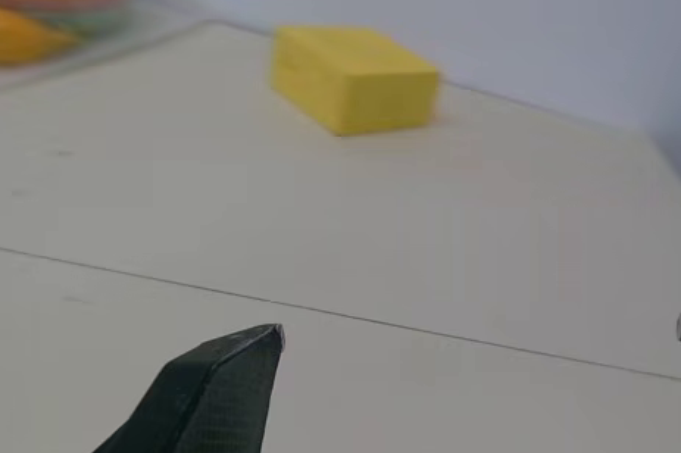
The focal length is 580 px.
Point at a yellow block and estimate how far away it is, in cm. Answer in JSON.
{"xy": [355, 77], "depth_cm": 42.2}
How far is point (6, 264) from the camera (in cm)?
25.1
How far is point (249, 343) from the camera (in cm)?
8.7
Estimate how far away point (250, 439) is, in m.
0.09
